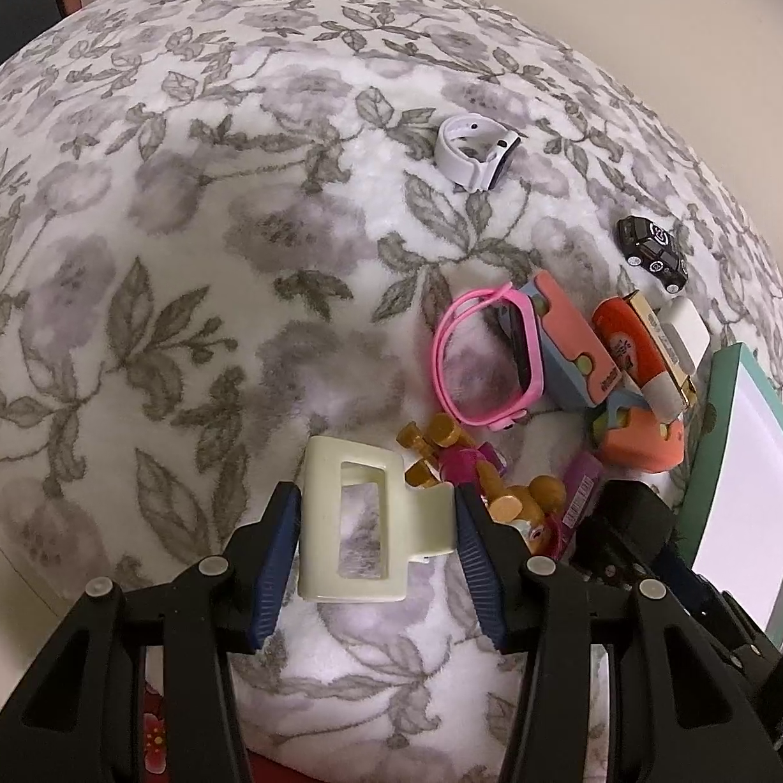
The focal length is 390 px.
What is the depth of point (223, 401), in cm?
15.9
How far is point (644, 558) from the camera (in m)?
0.148
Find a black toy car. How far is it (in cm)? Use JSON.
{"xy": [652, 248], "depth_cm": 20.2}
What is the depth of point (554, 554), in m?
0.154
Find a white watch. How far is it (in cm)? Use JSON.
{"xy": [468, 133], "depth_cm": 21.4}
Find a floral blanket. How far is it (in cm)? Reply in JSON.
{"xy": [184, 246], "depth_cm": 16.9}
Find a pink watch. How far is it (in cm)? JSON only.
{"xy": [531, 369], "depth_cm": 14.9}
